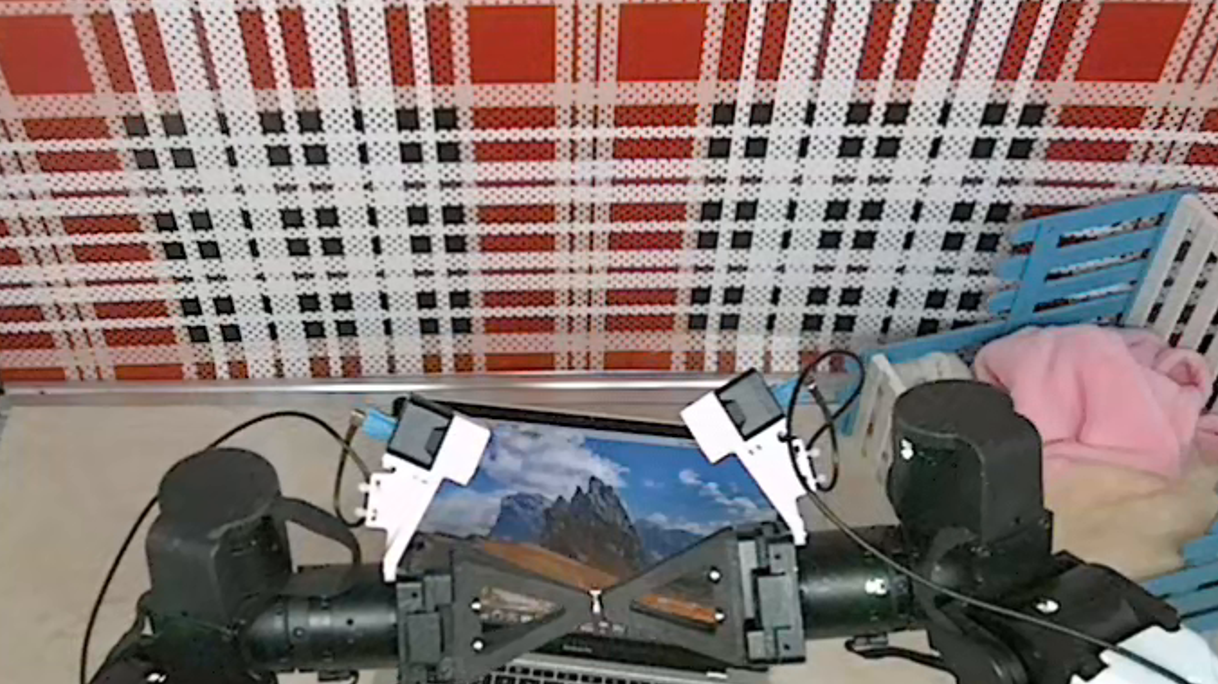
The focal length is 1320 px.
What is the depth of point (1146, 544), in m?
1.012
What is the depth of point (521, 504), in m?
0.990
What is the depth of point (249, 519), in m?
0.608
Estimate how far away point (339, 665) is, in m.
0.678
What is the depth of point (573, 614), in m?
0.699
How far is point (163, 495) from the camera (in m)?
0.618
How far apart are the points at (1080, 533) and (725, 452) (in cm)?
47.7
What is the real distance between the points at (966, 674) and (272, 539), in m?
0.333
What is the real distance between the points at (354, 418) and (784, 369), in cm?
69.9
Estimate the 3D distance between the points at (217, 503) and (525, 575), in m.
0.165
